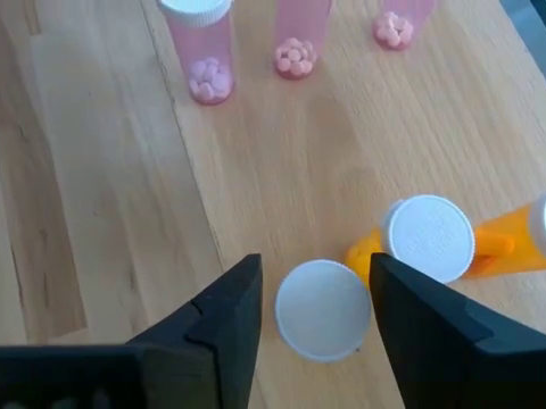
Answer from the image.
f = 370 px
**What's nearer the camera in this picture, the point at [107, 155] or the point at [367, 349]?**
the point at [367, 349]

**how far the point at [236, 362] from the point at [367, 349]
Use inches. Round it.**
4 in

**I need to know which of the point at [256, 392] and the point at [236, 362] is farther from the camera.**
the point at [256, 392]

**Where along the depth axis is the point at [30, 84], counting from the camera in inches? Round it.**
13 in

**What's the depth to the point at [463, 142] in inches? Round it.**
7 in

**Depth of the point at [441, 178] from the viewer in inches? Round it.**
7 in

